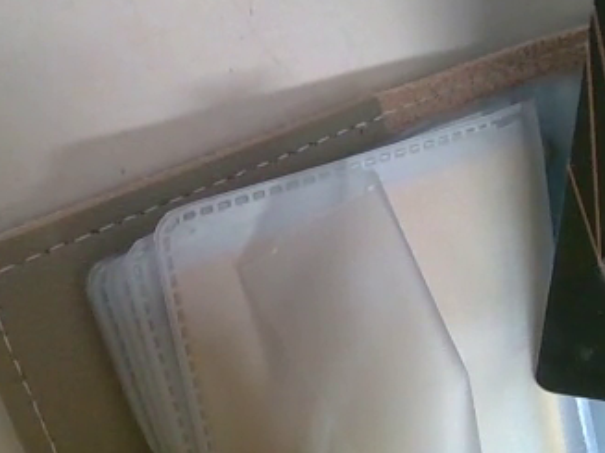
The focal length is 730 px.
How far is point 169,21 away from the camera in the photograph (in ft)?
0.279

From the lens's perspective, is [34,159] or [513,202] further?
[513,202]

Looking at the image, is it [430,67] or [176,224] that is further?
[430,67]

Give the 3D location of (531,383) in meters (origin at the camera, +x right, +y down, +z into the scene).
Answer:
(0.036, 0.025, 0.117)

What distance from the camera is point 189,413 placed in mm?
84

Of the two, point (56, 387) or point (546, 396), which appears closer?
point (56, 387)

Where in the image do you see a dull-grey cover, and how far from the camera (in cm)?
(41, 361), 8.4 cm

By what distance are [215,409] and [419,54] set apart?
0.055 m

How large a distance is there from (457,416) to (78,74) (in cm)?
7.0

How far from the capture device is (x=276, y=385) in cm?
8.9

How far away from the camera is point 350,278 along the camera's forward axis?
94mm

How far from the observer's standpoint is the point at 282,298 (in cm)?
8.8

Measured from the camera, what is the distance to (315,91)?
0.096 m

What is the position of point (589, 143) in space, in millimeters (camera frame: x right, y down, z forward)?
(35, -10, 94)

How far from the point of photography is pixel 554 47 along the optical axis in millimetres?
112

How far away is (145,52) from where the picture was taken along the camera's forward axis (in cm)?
8.4
